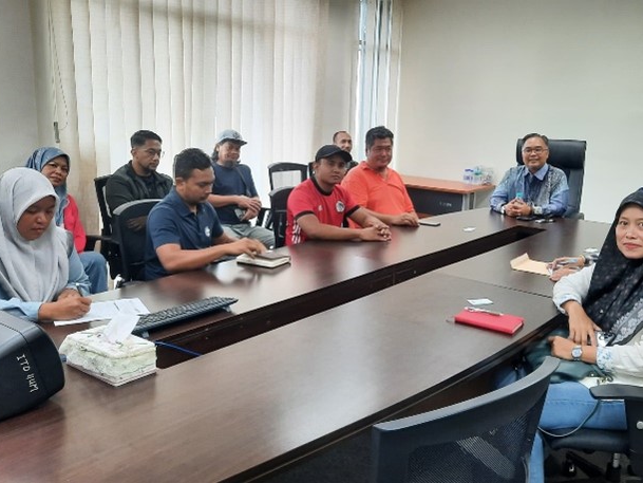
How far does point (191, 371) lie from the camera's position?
4.85 feet

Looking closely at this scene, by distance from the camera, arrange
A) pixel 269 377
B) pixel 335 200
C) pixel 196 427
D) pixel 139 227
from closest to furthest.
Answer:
pixel 196 427
pixel 269 377
pixel 139 227
pixel 335 200

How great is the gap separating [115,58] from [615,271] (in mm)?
3358

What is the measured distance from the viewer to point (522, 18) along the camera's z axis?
5.55 meters

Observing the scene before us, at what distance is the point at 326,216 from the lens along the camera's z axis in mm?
3301

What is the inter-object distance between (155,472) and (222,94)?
4001 mm

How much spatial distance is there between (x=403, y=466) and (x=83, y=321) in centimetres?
125

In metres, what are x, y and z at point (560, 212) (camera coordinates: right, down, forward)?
(1.72, -0.21, 4.09)

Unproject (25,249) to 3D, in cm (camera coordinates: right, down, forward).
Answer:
(-95, 3, 196)

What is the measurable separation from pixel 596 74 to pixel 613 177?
95cm

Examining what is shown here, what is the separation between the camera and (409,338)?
5.62 feet

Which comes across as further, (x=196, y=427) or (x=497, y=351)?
(x=497, y=351)

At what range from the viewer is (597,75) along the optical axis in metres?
5.19

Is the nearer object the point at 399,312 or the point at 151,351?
the point at 151,351

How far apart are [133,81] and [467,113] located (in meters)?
3.44

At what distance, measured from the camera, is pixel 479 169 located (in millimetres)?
5981

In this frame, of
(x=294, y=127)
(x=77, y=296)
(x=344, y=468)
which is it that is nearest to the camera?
(x=77, y=296)

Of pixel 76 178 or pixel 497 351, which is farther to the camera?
pixel 76 178

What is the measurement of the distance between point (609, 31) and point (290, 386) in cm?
506

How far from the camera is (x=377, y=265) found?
103 inches

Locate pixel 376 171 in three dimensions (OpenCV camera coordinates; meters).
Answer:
(0.37, -0.47, 3.91)

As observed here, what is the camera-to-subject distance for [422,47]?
6.28m

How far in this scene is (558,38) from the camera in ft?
17.6
